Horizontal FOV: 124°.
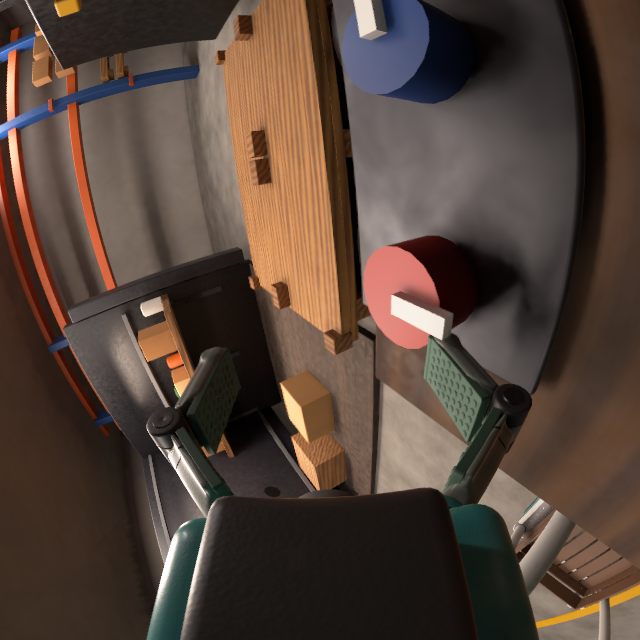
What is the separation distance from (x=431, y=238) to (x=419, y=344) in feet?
0.173

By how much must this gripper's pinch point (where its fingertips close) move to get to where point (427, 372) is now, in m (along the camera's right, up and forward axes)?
(0.044, -0.006, -0.005)

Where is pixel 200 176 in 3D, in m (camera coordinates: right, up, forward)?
(-2.141, 2.571, 4.551)

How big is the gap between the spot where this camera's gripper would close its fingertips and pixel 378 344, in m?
0.117

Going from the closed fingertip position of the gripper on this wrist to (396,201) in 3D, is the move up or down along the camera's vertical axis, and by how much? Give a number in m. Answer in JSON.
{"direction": "up", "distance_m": 0.087}

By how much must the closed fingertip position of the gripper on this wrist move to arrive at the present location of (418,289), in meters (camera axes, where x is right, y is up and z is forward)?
(0.037, 0.032, -0.012)

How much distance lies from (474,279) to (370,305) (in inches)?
2.27

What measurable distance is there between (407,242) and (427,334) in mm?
44

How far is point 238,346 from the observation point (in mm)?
3572

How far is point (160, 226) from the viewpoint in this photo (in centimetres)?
484.1

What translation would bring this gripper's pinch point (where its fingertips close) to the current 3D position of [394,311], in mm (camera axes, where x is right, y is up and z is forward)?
(28, 23, -1)

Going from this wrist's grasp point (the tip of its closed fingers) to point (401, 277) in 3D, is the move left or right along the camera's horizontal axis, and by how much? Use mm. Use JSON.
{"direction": "right", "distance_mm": 31}

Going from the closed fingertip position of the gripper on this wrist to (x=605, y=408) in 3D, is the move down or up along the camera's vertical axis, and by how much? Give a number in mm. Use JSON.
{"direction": "down", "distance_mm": 23}

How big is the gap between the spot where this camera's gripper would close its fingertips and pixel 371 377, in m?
1.718

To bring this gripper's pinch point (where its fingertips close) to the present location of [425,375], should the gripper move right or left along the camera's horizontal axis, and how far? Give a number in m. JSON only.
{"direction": "right", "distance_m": 0.044}

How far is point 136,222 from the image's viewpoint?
4.552 meters

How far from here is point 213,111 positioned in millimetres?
2887

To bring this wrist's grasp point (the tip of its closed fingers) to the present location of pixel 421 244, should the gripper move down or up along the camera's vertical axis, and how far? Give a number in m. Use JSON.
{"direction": "up", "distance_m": 0.054}

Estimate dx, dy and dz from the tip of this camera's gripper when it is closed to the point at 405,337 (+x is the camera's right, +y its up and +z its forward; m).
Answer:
(0.036, 0.010, 0.007)

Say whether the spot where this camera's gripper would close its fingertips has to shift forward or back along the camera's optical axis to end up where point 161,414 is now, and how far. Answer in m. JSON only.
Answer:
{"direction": "back", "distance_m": 0.043}
